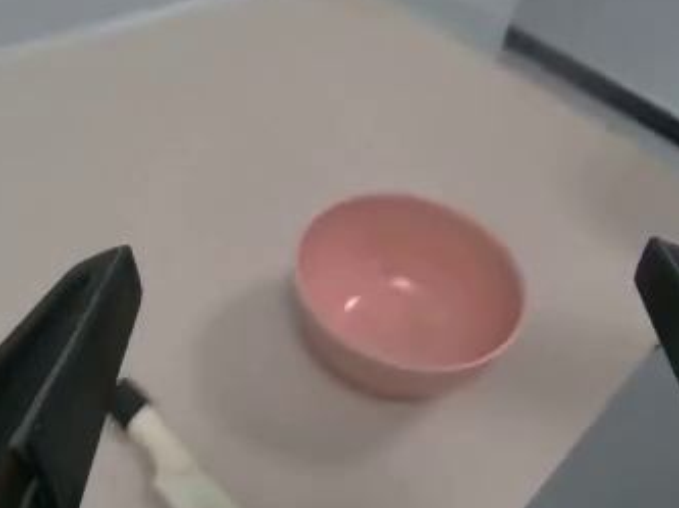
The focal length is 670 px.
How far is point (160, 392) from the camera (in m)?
0.41
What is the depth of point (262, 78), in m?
0.69
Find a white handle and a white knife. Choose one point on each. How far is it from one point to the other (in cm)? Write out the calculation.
White handle: at (147, 429), depth: about 38.2 cm
White knife: at (202, 504), depth: about 36.1 cm
Difference in the image plane: about 5.1 cm
Depth difference = 38.2 - 36.1 = 2.1 cm
Total distance = sqrt(difference in the image plane^2 + depth difference^2) = sqrt(5.1^2 + 2.1^2) = 5.5 cm
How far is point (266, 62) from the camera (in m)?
0.72
